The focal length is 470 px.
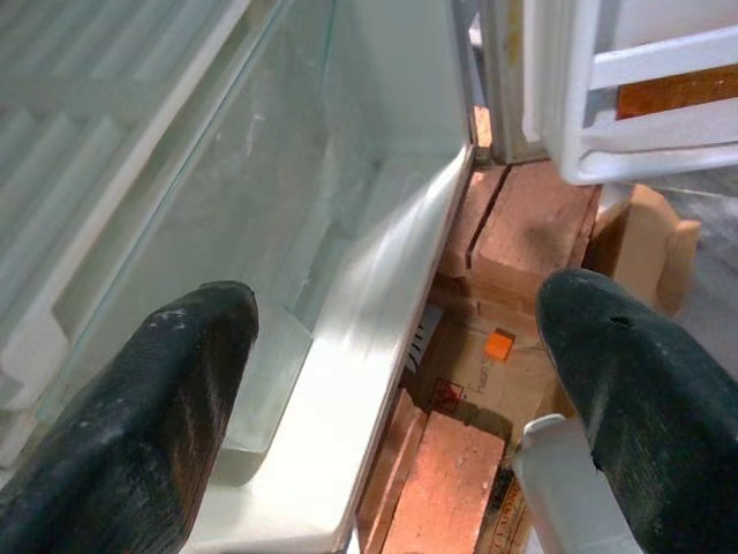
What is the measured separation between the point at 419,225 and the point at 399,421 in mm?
203

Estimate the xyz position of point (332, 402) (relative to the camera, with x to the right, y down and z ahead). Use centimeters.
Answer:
(-3.4, 10.8, 41.1)

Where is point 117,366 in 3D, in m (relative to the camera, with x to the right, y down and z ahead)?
(-0.035, 0.012, 0.064)

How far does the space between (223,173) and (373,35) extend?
19.2 centimetres

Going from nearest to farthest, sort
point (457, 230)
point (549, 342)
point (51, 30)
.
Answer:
point (549, 342) → point (51, 30) → point (457, 230)

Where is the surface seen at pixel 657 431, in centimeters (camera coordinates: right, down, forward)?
(3.9, 2.1, 6.3)

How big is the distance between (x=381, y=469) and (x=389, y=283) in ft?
0.63

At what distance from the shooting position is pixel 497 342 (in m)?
0.65

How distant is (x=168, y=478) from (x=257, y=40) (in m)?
0.31

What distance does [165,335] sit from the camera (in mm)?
69

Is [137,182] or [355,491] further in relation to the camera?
[355,491]

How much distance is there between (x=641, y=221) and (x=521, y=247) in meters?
0.23

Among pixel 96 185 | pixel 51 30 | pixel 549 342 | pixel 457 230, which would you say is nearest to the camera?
pixel 549 342

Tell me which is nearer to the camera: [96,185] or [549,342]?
[549,342]

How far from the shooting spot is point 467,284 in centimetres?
59.3

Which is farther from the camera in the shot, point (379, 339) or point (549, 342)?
point (379, 339)

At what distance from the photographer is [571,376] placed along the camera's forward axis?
0.288 feet

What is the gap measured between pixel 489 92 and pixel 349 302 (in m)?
0.23

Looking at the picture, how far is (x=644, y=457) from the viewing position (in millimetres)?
67

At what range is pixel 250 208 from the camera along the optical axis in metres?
0.35

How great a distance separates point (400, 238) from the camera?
0.47 m

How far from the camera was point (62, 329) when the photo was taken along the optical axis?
23.7cm

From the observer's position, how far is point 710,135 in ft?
1.14
